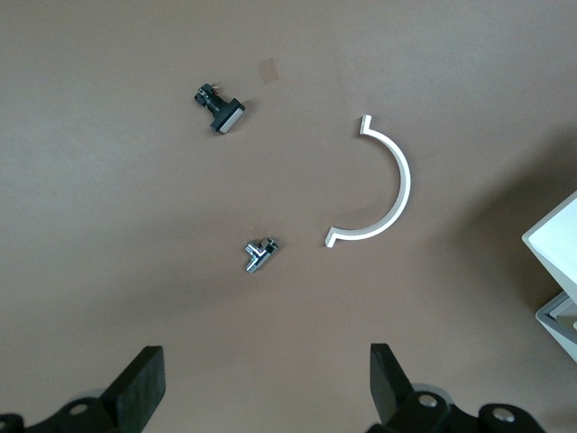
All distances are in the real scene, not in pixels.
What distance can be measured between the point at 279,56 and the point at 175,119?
0.547ft

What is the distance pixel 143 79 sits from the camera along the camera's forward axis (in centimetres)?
47.3

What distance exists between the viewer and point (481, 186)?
1.686 feet

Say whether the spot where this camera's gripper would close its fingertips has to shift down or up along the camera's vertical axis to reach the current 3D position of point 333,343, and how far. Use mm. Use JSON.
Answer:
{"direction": "down", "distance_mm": 139}

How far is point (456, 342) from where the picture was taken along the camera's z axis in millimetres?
574

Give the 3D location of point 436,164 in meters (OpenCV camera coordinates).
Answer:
(0.211, -0.081, 0.505)

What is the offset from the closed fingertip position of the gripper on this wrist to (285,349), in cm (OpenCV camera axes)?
(0.1, 15.0, 40.8)

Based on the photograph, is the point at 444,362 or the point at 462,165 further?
the point at 444,362

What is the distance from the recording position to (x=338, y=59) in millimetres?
470

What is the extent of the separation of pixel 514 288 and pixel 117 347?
0.649m

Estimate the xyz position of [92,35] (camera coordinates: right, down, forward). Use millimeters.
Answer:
(-264, -245, 460)

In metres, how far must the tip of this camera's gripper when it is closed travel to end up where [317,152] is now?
0.374

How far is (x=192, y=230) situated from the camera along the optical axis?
0.524 metres

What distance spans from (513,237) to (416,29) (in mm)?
339

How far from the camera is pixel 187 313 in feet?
1.823

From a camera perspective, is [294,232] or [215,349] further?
[215,349]

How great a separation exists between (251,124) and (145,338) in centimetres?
38.1

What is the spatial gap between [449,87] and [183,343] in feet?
1.829

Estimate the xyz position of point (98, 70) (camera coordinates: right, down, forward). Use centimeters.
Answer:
(-26.1, -20.3, 47.0)

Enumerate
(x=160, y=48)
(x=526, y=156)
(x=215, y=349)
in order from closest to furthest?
(x=160, y=48), (x=526, y=156), (x=215, y=349)

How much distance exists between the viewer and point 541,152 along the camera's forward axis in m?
0.503

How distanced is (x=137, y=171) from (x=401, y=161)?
376mm

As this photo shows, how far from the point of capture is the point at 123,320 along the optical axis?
557 millimetres

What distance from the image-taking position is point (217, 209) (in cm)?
51.7

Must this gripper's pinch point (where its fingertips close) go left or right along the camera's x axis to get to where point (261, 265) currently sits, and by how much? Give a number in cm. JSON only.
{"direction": "left", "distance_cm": 3.6}

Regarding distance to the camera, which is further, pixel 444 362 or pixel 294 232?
pixel 444 362

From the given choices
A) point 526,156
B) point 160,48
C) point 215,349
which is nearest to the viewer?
point 160,48
